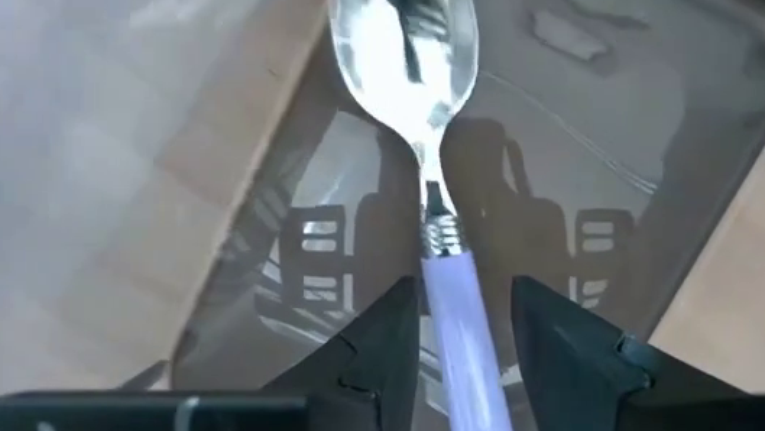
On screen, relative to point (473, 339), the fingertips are higher.
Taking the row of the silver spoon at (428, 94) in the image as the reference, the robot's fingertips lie below it.
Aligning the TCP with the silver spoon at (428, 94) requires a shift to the left.
